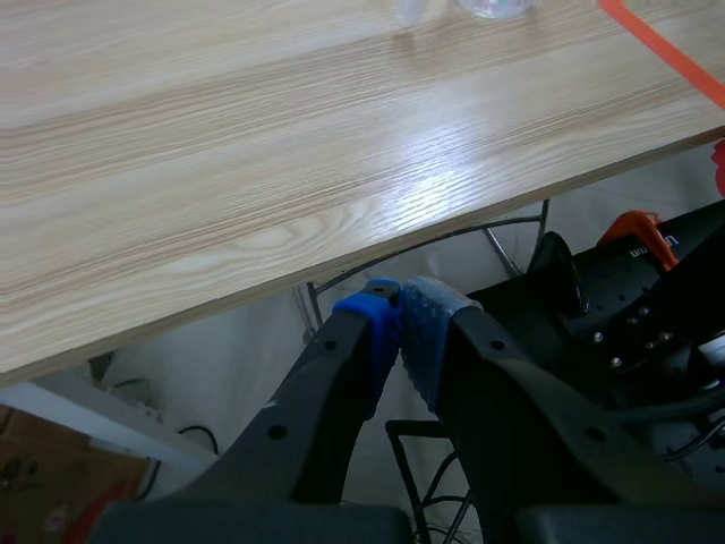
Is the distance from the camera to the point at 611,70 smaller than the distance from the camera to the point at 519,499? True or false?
false
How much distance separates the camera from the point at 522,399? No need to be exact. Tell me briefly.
The point at 522,399 sits 0.08 m from the camera.
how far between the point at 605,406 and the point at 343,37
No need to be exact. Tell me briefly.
The 3D distance between the point at 605,406 and the point at 343,37 comes to 0.42 m.
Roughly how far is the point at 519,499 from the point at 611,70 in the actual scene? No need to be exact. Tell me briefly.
The Euclidean distance from the point at 519,499 to the point at 611,70 measures 0.38 m.
